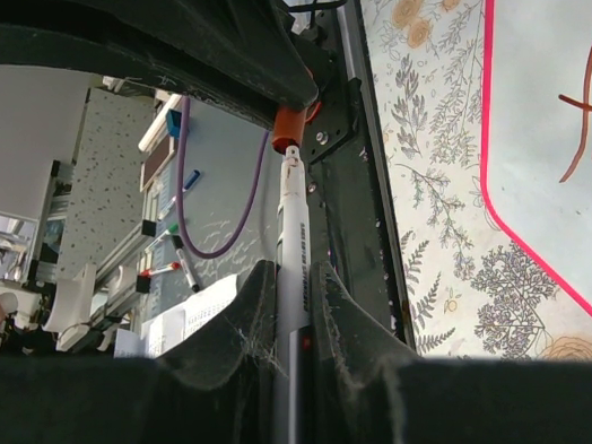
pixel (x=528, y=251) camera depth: 30 centimeters.
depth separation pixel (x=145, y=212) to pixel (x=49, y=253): 130 centimeters.
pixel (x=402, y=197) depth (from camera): 42 centimeters.
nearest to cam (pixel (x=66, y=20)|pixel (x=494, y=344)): Pixel (x=66, y=20).
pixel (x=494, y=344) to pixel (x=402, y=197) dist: 15 centimeters.
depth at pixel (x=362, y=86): 51 centimeters.
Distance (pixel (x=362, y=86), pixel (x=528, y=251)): 28 centimeters.
